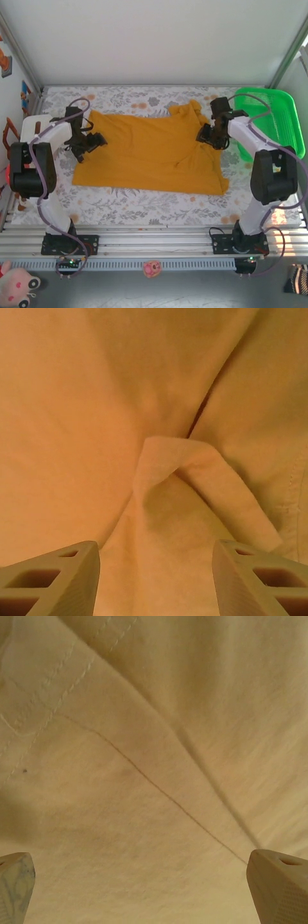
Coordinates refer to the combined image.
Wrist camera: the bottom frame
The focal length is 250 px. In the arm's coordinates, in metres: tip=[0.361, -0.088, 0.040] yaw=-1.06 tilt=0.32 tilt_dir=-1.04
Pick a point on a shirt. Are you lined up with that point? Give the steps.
Shirt: at (144, 744)
Going straight down, the gripper lands at: (119, 817)
Error right in the image ≈ 0.013 m
Error up in the image ≈ 0.035 m
Image right, in the arm's axes = (cos(yaw), sin(yaw)) = (cos(-1.06), sin(-1.06)) = (0.489, -0.872)
Image up, in the arm's axes = (-sin(yaw), cos(yaw)) = (0.872, 0.489)
Move = error right × image right + error up × image up = 0.013 × (0.489, -0.872) + 0.035 × (0.872, 0.489) = (0.037, 0.006) m
New position = tip + move = (0.361, -0.088) + (0.037, 0.006) = (0.398, -0.082) m
Distance to move = √(0.037² + 0.006²) = 0.037 m
Lined up (within 0.02 m)? 0.037 ≥ 0.02, so no
